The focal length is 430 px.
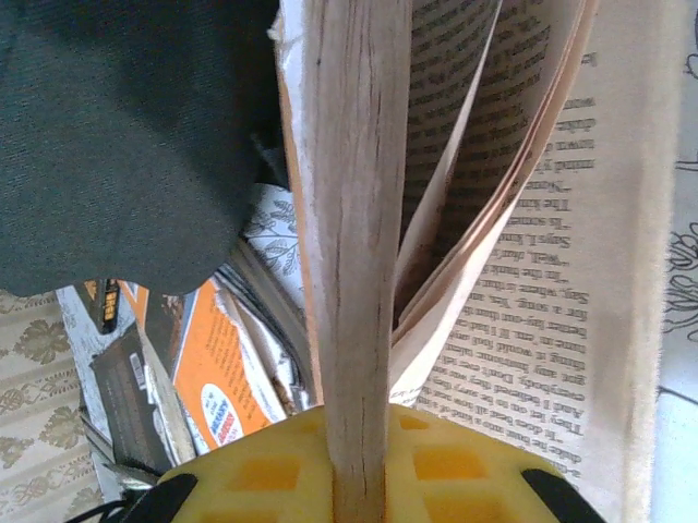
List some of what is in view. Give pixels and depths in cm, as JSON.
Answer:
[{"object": "paperback book", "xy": [347, 218], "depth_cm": 5.8}]

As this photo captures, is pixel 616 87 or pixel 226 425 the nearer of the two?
pixel 616 87

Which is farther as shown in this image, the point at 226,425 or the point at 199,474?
the point at 226,425

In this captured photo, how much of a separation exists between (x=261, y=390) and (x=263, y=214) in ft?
0.288

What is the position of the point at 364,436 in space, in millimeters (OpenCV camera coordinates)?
(2, 26, 64)

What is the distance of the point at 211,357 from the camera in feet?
0.823

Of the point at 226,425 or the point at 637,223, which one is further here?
the point at 226,425

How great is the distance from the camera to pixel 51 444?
0.644 metres

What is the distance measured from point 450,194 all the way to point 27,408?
0.753 metres

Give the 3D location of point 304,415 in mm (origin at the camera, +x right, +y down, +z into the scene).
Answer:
(-9, 30, 83)

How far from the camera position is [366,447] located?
64 mm

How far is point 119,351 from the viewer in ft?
1.320

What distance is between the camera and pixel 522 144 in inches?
4.12

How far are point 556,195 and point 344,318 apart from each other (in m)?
0.075

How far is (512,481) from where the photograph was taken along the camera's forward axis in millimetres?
60

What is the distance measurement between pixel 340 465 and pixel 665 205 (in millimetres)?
87

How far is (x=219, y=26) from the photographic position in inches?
4.98

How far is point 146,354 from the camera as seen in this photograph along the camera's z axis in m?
0.338
